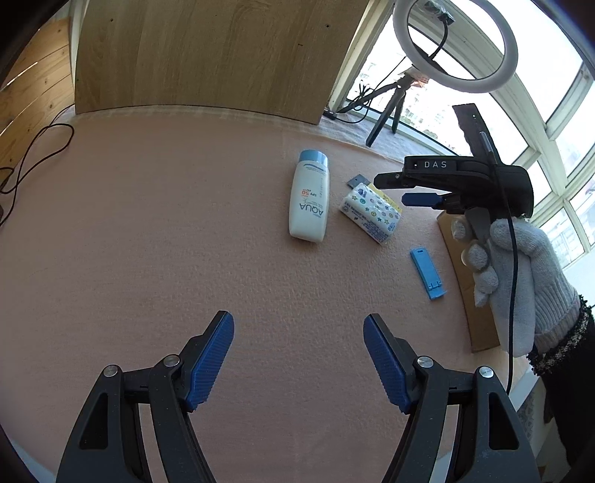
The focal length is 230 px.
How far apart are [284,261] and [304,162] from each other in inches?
5.29

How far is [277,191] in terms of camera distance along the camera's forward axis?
27.1 centimetres

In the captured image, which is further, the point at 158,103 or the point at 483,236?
the point at 158,103

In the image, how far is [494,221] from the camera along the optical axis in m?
0.148

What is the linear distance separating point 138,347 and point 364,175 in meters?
0.379

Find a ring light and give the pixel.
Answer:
(453, 40)

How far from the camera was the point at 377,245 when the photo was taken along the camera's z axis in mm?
280

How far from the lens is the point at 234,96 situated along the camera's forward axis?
0.331m

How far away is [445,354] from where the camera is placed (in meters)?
0.229

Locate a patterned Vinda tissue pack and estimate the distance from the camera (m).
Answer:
[372, 213], 0.265 m

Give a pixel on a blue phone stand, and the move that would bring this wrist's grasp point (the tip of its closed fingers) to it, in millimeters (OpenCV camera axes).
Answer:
(427,273), offset (178, -7, 150)

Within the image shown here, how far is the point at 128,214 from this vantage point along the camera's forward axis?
0.636 feet

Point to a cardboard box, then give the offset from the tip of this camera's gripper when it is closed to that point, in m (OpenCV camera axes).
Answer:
(465, 293), offset (0.258, 0.028, 0.152)

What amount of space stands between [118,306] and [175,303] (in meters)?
0.057

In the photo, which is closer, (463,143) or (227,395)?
(227,395)

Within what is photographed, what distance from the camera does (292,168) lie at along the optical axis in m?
0.304

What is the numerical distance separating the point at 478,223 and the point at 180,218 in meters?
0.294

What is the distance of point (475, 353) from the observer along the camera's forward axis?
0.805ft

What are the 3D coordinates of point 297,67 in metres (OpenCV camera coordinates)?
(-0.003, -0.326, 0.303)

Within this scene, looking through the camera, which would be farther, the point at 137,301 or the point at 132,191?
the point at 132,191

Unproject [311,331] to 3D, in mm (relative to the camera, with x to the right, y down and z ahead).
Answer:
(12, 71, 199)

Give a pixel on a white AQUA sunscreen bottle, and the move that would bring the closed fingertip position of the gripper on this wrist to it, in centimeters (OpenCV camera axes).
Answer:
(309, 201), offset (1.1, -9.1, 11.4)
